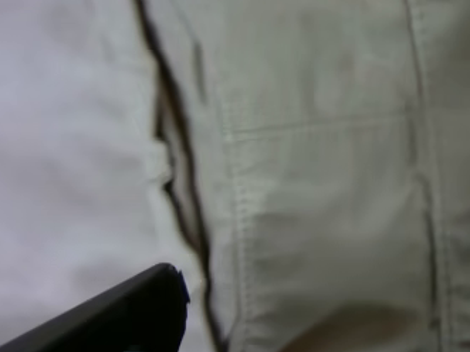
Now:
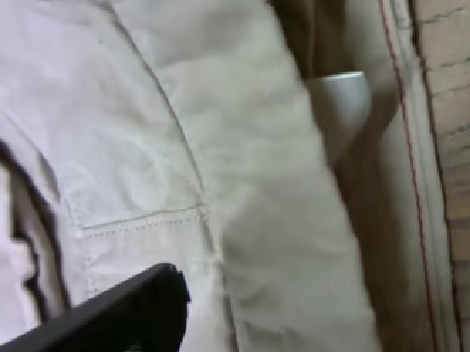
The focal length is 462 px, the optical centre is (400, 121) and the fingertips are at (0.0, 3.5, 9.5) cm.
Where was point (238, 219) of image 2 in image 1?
[461, 126]
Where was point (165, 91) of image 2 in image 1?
out of view
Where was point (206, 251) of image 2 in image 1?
[406, 163]
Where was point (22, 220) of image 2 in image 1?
[163, 119]
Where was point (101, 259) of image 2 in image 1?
[255, 167]
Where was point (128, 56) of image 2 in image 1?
out of view
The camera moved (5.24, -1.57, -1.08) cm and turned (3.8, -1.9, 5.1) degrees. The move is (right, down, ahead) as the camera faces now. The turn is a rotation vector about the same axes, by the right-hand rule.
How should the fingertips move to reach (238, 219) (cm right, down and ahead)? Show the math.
Match in image 1: (461, 126)
Lens distortion: small
Without the rotation = (461, 126) rotated by (-3.8, 1.9, -5.1) degrees = (478, 151)
Disparity in x = 478 - 238 = 240 px
Pixels from centre = 478 - 400 = 78 px
Depth = (focal length * move right - pixels from centre * move ahead) / disparity = (462 * 5.24 - 78 * (-1.08)) / 240 = (2420.88 - (-84.24)) / 240 = 2505.12 / 240 = 10.4 cm
Right of the camera = (x - centre x) * depth / focal length = (238 - 400) * 10.4 / 462 = -3.6 cm
Down from the camera = (y - centre y) * depth / focal length = (219 - 121) * 10.4 / 462 = 2.2 cm
From the fingertips = (right, down, depth) - fingertips = (-3.6, 2.2, 10.4) - (0.0, 3.5, 9.5) = (-3.6, -1.3, 0.9) cm
If I closed now, would that point be between the fingertips? maybe
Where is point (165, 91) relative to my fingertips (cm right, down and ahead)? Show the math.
Match in image 1: out of view, so can't triangulate
Depth: about 10.1 cm
Right of the camera = (x - centre x) * depth / focal length = (165 - 400) * 10.1 / 462 = -5.1 cm
Down from the camera = (y - centre y) * depth / focal length = (91 - 121) * 10.1 / 462 = -0.7 cm
From the fingertips = (right, down, depth) - fingertips = (-5.1, -0.7, 10.1) - (0.0, 3.5, 9.5) = (-5.1, -4.2, 0.6) cm
If I closed now, would that point be between the fingertips? no
